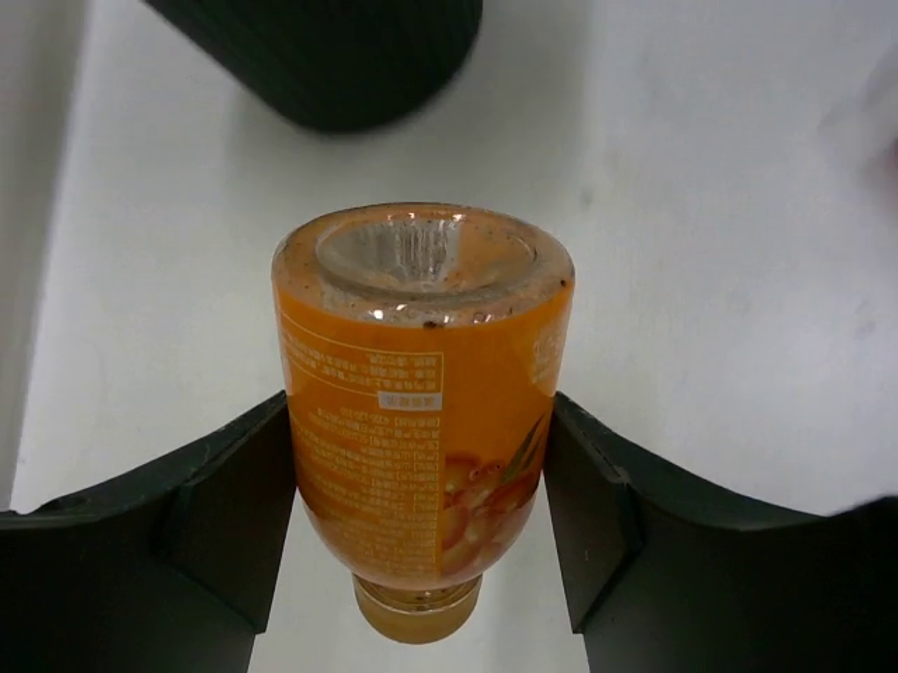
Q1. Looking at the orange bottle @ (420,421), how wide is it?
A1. 5.6 cm

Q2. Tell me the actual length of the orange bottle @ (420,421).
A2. 12.3 cm

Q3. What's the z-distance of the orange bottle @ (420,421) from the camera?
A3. 10.1 cm

